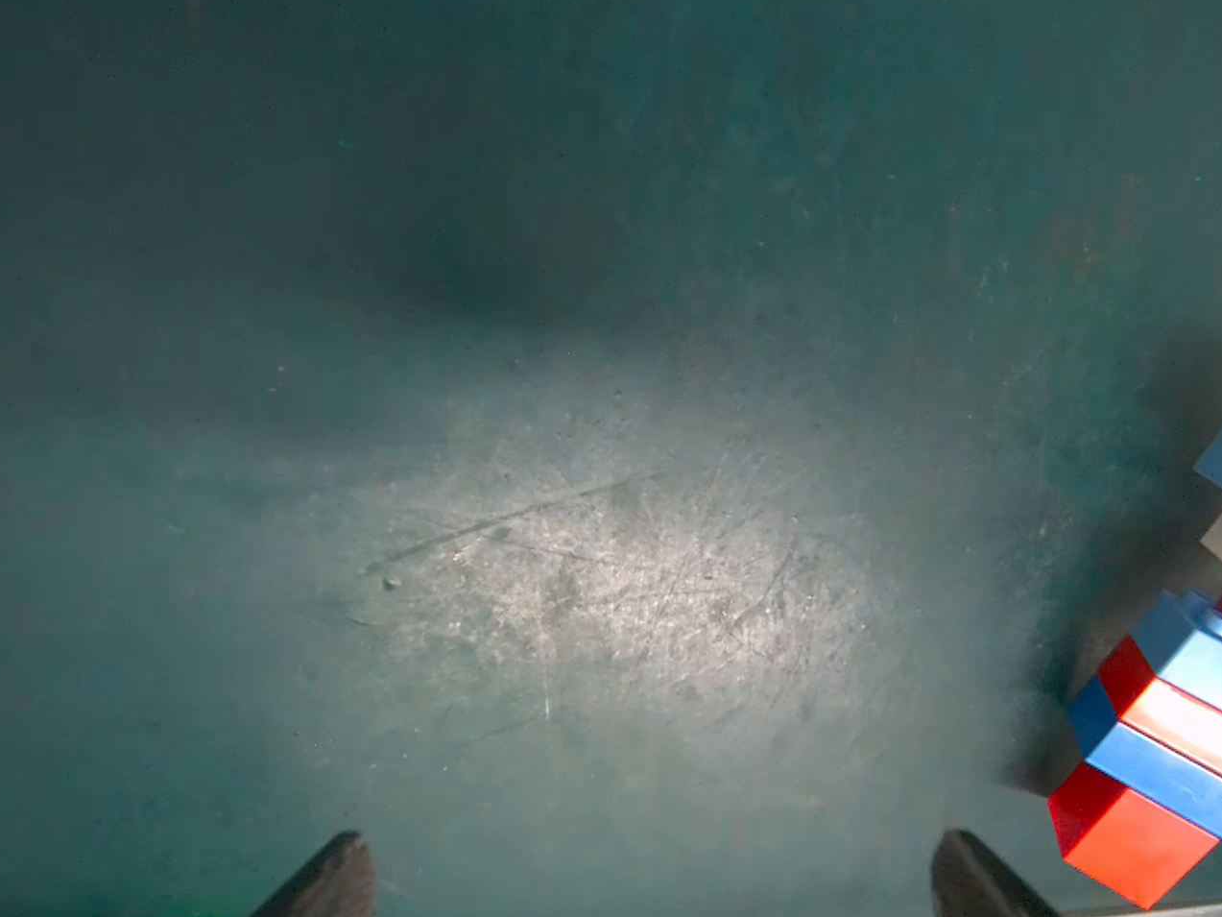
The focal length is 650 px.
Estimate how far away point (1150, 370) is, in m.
0.209
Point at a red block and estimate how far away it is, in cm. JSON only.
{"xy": [1131, 843], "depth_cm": 23.3}
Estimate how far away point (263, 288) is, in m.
0.141
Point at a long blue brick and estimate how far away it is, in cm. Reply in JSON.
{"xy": [1182, 632], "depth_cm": 20.8}
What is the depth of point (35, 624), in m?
0.150
